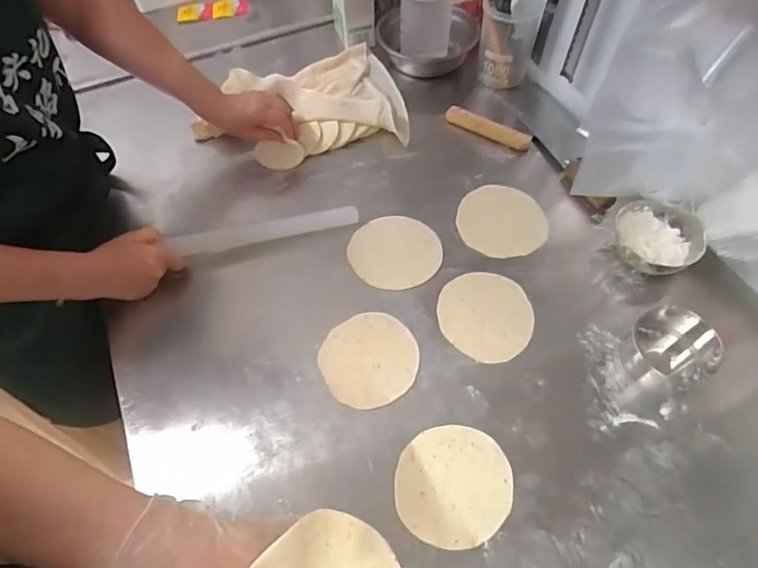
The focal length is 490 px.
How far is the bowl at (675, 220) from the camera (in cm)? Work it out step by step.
Edge pixels: (614, 238), (706, 238)
Real size ≈ 12.3 cm
Apparent size = 706 − 614 = 92 px
Distance from the camera = focal length × real size / apparent size = 490 × 12.3 / 92 = 65.5 cm
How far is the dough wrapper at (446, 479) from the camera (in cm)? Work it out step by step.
Edge pixels: (453, 424), (453, 550)
Real size ≈ 13.6 cm
Apparent size = 550 − 424 = 126 px
Distance from the camera = focal length × real size / apparent size = 490 × 13.6 / 126 = 52.9 cm
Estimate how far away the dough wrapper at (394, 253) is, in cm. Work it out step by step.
Edge pixels: (346, 252), (442, 252)
Real size ≈ 13.8 cm
Apparent size = 442 − 346 = 96 px
Distance from the camera = focal length × real size / apparent size = 490 × 13.8 / 96 = 70.4 cm
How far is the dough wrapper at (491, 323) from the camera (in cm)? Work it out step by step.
Edge pixels: (436, 316), (534, 316)
Real size ≈ 12.8 cm
Apparent size = 534 − 436 = 98 px
Distance from the camera = focal length × real size / apparent size = 490 × 12.8 / 98 = 64.0 cm
